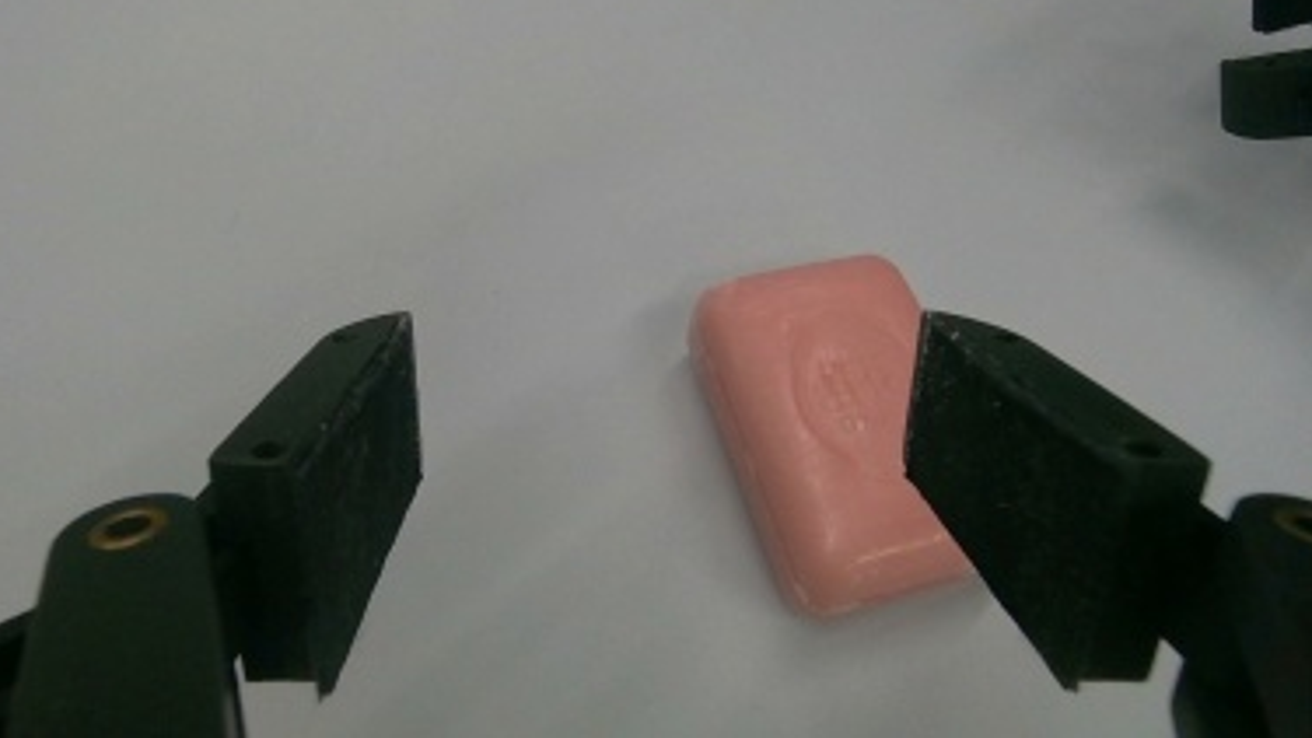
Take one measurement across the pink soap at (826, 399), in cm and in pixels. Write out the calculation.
Physical size ~ 7.5 cm
Opposite edges: (787, 271), (886, 596)
Size in the image = sqrt((886 - 787)**2 + (596 - 271)**2) = 340 px
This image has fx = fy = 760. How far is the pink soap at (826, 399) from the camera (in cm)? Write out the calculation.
Distance from the camera = focal length * physical size / size in the image = 760 * 7.5 / 340 = 16.8 cm
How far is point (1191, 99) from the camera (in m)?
0.265
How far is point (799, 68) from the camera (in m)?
0.267
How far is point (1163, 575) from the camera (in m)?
0.068
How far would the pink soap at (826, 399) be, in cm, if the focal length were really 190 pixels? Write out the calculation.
Distance from the camera = focal length * physical size / size in the image = 190 * 7.5 / 340 = 4.2 cm
